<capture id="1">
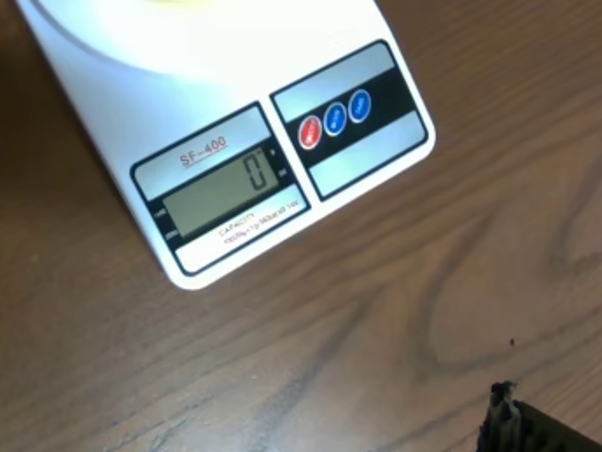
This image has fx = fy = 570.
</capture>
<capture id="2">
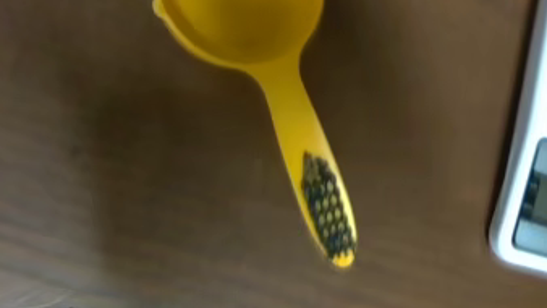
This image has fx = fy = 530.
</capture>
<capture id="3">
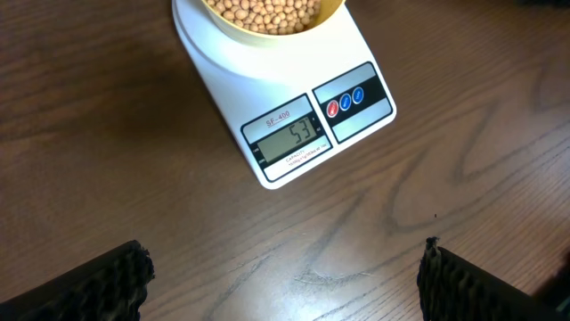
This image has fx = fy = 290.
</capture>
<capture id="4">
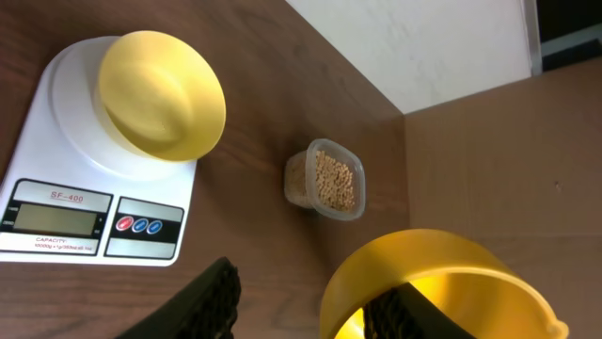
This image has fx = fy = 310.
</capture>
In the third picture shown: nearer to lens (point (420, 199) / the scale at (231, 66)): scale at (231, 66)
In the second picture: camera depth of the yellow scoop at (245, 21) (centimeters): 23.0
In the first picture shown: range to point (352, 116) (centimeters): 27.8
